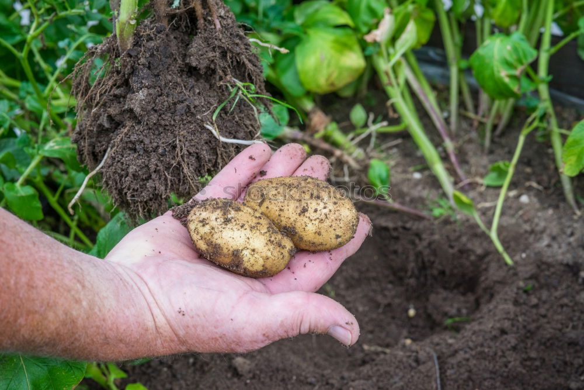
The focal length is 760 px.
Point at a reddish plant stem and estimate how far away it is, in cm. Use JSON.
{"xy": [435, 119], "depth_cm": 81.5}
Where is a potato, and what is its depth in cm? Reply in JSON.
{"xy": [305, 211], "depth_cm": 54.8}
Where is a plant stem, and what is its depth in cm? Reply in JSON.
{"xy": [506, 187], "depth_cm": 73.7}
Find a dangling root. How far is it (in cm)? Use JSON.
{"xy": [86, 182], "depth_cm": 54.3}
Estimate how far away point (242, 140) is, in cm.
57.6
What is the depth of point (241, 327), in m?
0.474
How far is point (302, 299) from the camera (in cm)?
47.8
